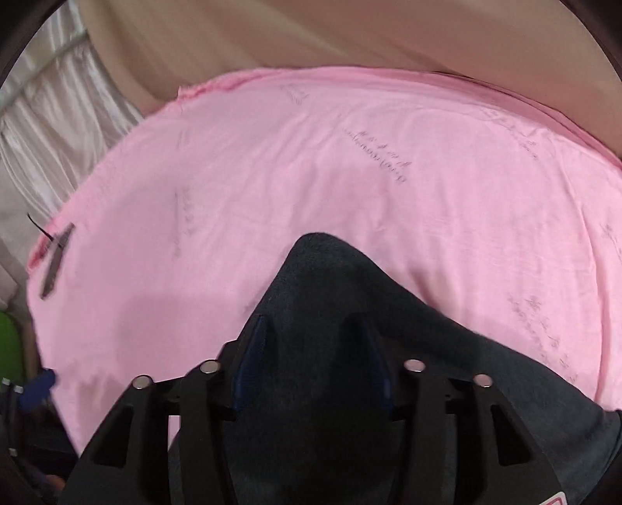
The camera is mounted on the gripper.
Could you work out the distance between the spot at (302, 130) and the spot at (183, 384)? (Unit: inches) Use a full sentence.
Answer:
The distance of the spot at (302, 130) from the spot at (183, 384) is about 11.5 in.
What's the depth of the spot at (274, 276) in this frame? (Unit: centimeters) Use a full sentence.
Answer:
The camera is separated from the spot at (274, 276) by 16.3 cm.
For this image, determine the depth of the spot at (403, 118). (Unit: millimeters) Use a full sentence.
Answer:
The range from the camera to the spot at (403, 118) is 258 mm.
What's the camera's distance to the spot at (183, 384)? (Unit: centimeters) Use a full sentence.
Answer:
The depth of the spot at (183, 384) is 6.5 cm.
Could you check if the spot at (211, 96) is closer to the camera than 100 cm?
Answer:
yep
